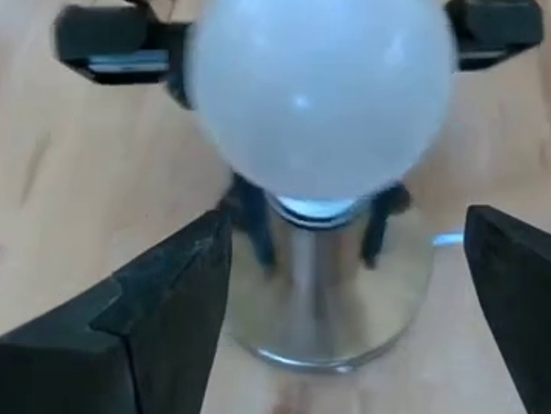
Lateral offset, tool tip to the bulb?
Left 0.008 m
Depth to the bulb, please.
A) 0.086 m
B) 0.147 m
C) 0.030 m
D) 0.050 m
A
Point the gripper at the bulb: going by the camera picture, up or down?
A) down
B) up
B
